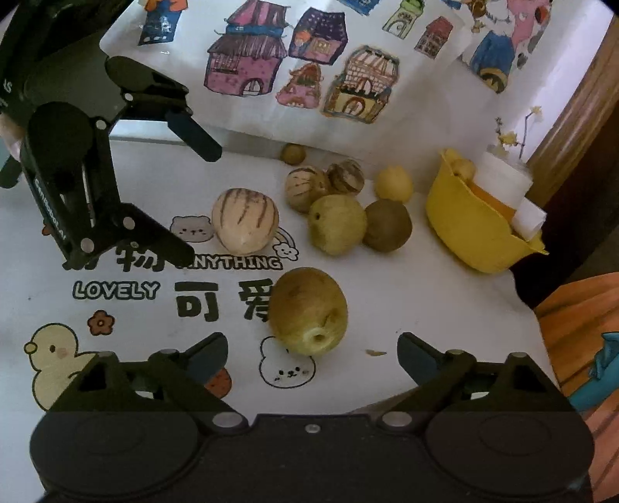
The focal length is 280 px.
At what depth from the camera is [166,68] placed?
215 millimetres

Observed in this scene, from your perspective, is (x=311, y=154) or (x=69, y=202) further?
(x=311, y=154)

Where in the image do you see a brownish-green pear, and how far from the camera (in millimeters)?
[308,312], 170 millimeters

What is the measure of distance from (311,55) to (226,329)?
0.922 ft

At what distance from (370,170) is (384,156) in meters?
0.030

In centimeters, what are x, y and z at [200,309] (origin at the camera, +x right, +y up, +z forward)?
(-7.9, -2.9, 19.1)

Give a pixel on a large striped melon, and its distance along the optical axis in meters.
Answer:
[245,219], 0.204 meters

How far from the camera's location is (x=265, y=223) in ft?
0.700

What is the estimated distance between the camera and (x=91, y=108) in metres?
0.110

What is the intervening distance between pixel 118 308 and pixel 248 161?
0.232 metres

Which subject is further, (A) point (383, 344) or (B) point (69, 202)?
(A) point (383, 344)

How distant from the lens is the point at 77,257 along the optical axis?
101mm

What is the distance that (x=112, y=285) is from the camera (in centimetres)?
16.9

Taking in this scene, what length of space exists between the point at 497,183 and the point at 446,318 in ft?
0.641

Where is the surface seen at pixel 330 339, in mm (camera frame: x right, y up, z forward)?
(10, -43, 173)

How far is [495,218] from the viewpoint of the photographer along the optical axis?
11.56 inches

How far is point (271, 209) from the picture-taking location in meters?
0.220

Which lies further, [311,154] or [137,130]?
[311,154]

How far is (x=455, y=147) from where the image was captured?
41.9 centimetres
